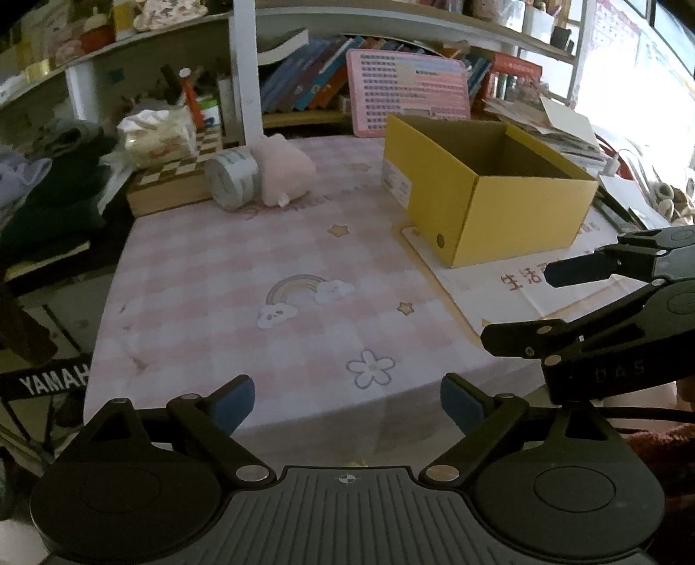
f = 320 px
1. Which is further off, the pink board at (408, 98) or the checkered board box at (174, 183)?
Of the pink board at (408, 98) and the checkered board box at (174, 183), the camera is farther from the pink board.
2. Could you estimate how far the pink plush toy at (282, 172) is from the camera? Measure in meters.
From where the picture was taken, the pink plush toy at (282, 172) is about 0.396 meters away.
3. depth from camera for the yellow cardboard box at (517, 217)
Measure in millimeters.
Relative to the camera, the yellow cardboard box at (517, 217) sits at a depth of 328 millimeters.
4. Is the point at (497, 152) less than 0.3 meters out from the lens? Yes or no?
No
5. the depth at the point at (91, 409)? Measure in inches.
The distance from the camera to the point at (91, 409) is 8.5 inches.
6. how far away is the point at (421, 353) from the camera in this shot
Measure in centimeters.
The range from the camera to the point at (421, 353) is 27.9 centimeters.
